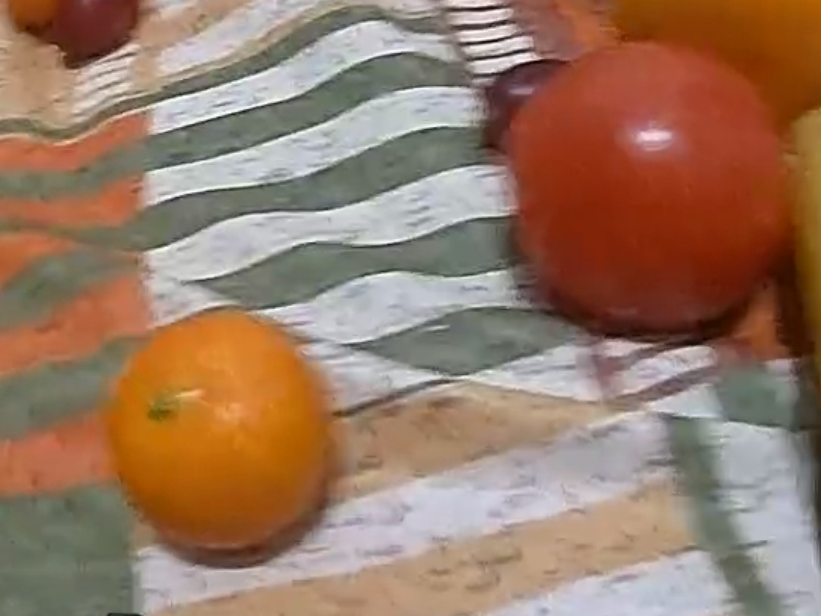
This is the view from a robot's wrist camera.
1. Does the red tomato near x=649, y=164 come in wider than 27mm?
Yes.
2. Which way should someone move the red tomato near x=649, y=164 so it appears centred left-to-right in the photo, with the camera unchanged?
left
